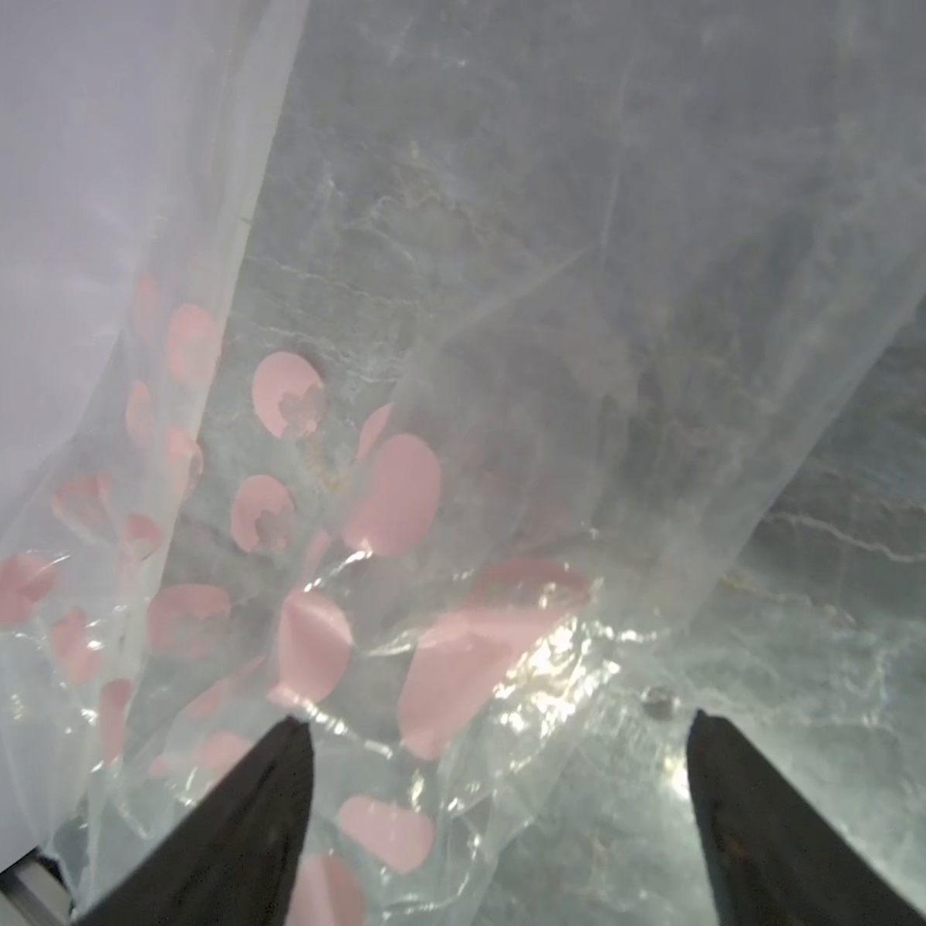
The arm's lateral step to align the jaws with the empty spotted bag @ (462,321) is 7 mm to the left.
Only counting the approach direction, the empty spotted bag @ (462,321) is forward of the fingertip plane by 82 mm.
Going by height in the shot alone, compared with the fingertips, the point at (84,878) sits lower.
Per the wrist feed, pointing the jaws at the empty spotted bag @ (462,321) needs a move up.
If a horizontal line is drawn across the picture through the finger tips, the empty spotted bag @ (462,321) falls above it.
